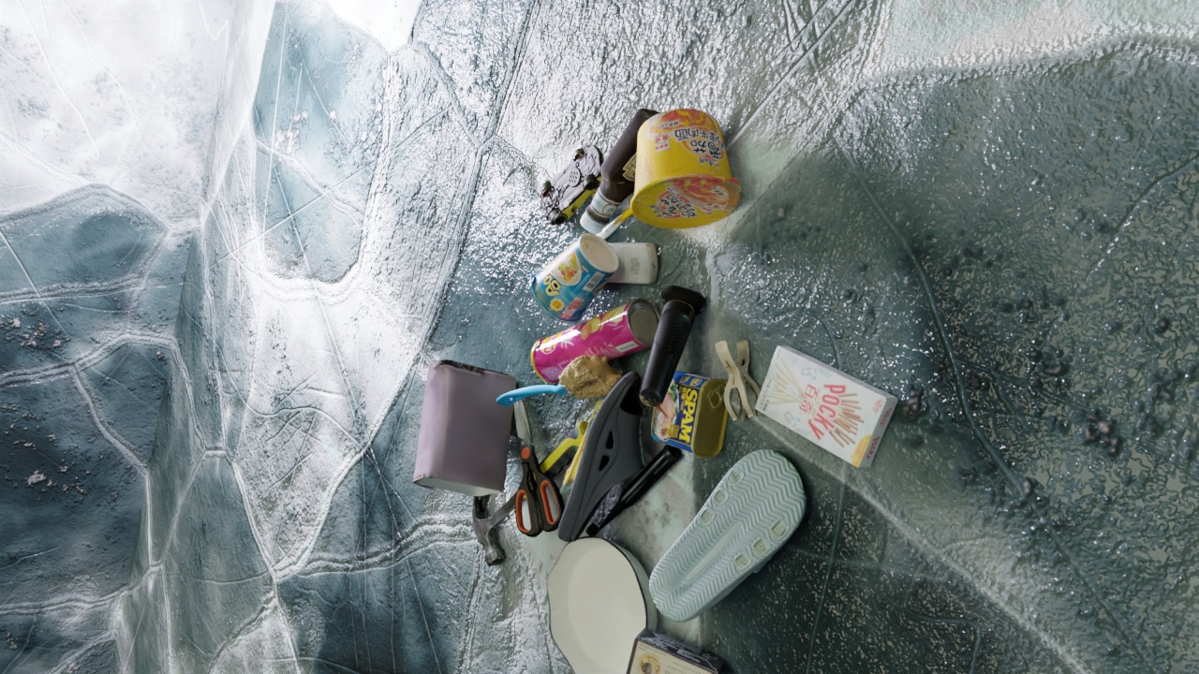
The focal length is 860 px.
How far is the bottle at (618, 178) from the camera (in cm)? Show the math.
Opposite edges: (644, 108), (596, 234)
Actual size parallel to the image plane ≈ 19.1 cm
Size in pixels = sqrt((644 - 596)^2 + (234 - 108)^2) = 135 px
Depth = focal length * actual size / size in pixels = 860 * 19.1 / 135 = 121.7 cm
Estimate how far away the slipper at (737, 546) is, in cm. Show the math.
Opposite edges: (790, 461), (668, 619)
Actual size parallel to the image plane ≈ 24.2 cm
Size in pixels = sqrt((790 - 668)^2 + (619 - 461)^2) = 200 px
Depth = focal length * actual size / size in pixels = 860 * 24.2 / 200 = 104.1 cm
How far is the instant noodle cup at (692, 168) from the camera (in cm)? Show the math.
Opposite edges: (685, 109), (685, 228)
Actual size parallel to the image plane ≈ 15.4 cm
Size in pixels = 228 - 109 = 119 px
Depth = focal length * actual size / size in pixels = 860 * 15.4 / 119 = 111.3 cm
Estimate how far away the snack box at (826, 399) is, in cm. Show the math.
Opposite edges: (764, 378), (882, 435)
Actual size parallel to the image plane ≈ 15.1 cm
Size in pixels = sqrt((882 - 764)^2 + (435 - 378)^2) = 131 px
Depth = focal length * actual size / size in pixels = 860 * 15.1 / 131 = 99.1 cm
